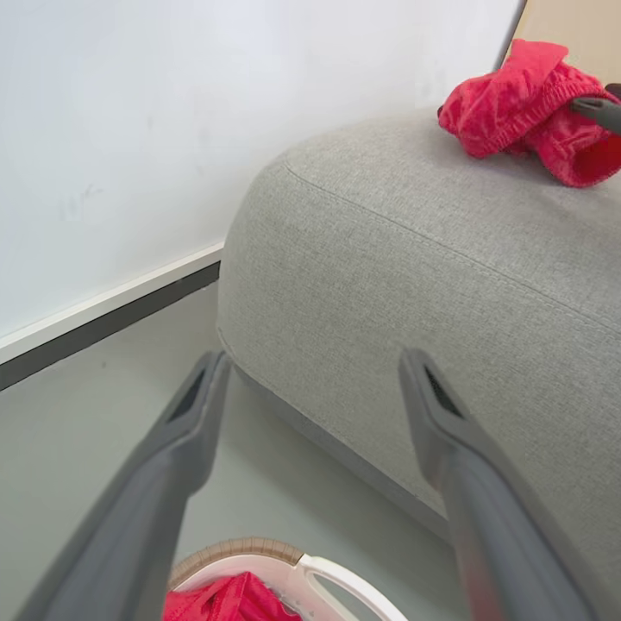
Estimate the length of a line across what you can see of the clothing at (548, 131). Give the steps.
Actual size: about 13.2 cm
Edge pixels: (490, 73), (599, 182)
Apparent size = sqrt((599 - 490)^2 + (182 - 73)^2) = 154 px
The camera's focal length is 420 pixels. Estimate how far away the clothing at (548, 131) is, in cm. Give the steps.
Distance = focal length * actual size / apparent size = 420 * 13.2 / 154 = 36.0 cm
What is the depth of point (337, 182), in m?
0.360
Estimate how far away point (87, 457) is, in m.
0.480
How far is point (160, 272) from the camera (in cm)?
65.2
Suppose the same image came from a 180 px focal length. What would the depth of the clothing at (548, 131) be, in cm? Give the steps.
Distance = focal length * actual size / apparent size = 180 * 13.2 / 154 = 15.4 cm
